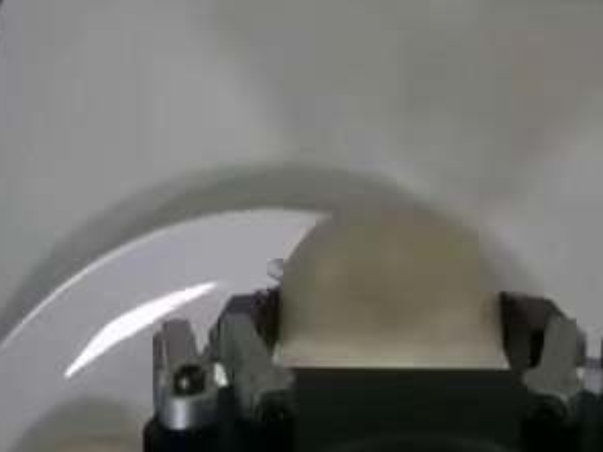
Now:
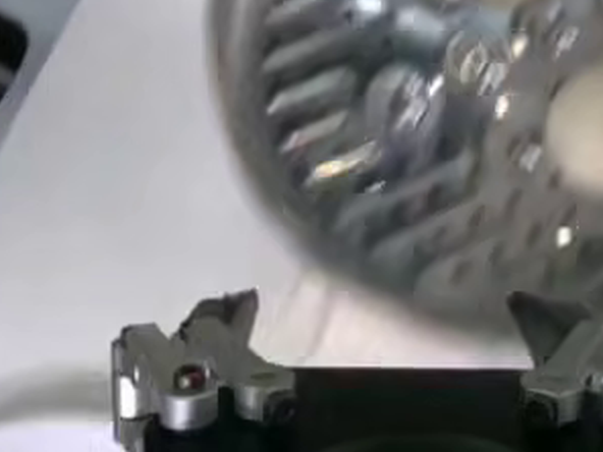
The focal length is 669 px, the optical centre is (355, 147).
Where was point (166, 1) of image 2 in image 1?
out of view
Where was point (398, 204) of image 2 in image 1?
out of view
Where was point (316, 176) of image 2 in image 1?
out of view
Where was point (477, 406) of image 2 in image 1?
on the gripper
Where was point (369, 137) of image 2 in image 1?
out of view
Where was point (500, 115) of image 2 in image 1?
out of view
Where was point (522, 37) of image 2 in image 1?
out of view
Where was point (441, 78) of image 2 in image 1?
out of view
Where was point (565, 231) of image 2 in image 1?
out of view
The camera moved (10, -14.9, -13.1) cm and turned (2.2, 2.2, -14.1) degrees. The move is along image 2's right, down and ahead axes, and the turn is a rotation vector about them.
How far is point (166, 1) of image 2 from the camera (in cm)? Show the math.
Same point in image 1: out of view, so can't triangulate
Depth by eye: about 53.1 cm
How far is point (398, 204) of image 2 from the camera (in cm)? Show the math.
Same point in image 1: out of view, so can't triangulate
Depth by eye: about 37.7 cm
